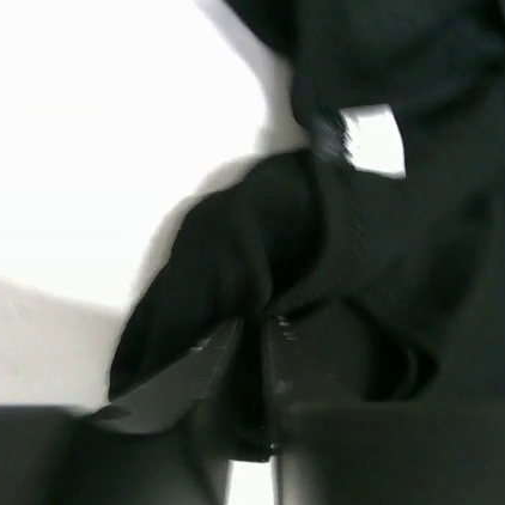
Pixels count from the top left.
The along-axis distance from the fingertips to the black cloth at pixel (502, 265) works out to 42 millimeters.
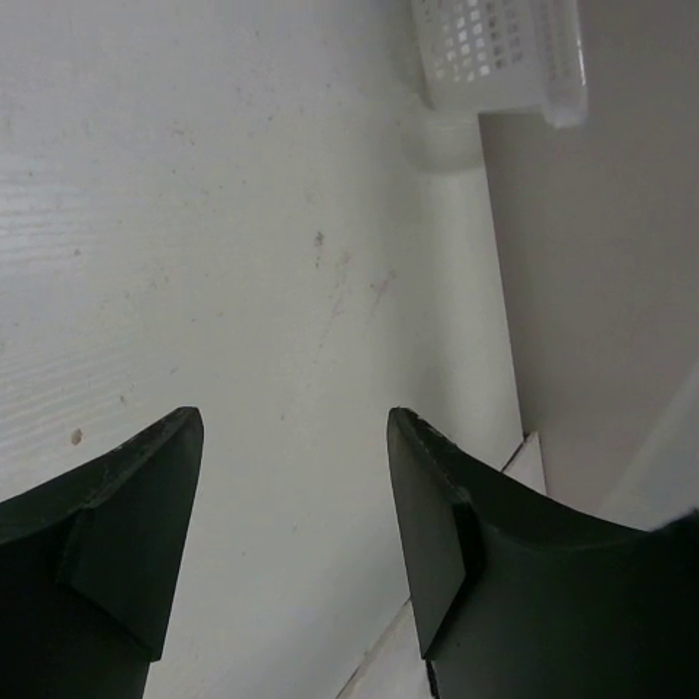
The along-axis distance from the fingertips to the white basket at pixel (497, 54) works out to 395 millimeters.
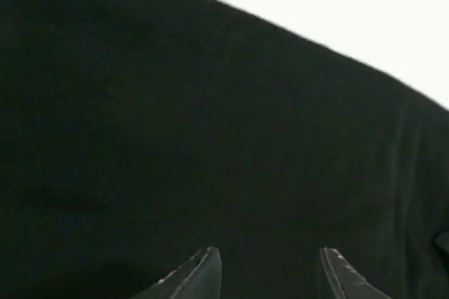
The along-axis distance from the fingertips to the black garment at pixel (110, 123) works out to 50 millimeters.
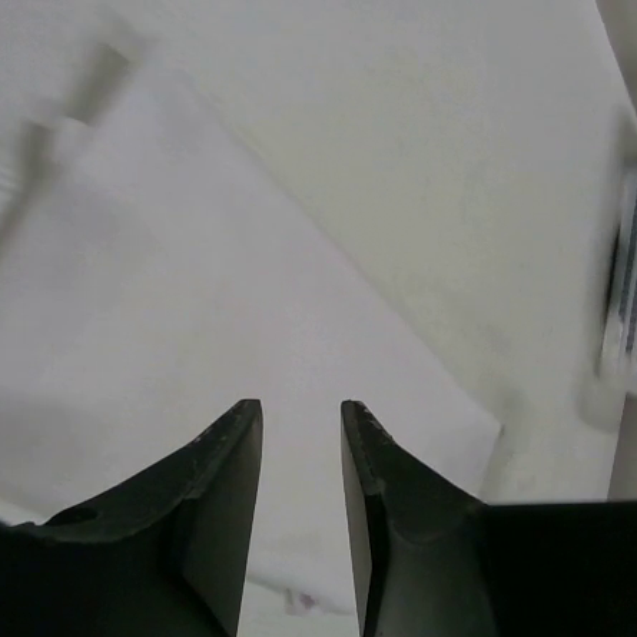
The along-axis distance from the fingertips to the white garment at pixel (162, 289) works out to 74 millimeters.
